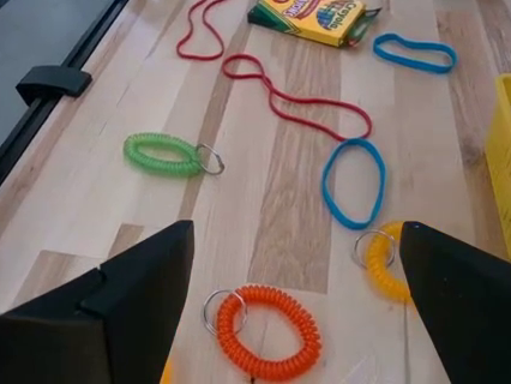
1. Fill the blank with left or right so the sentence is incorrect for the camera view: 'The gripper is not to the ___ of the yellow coil seen at (392, 287).'
left
2. If the camera image were accidentally flipped horizontally twice, which side of the gripper would the green coil seen at (179, 168) be on, left or right?
left
3. To close the gap between the green coil seen at (179, 168) and the orange coil seen at (266, 366) by moving only the green coil seen at (179, 168), which way should the arm slide it in the image, right or left?
right
4. From the camera's view, which side of the orange coil seen at (266, 366) should I push, right or left, to slide it away from the yellow coil seen at (392, 287)?
right
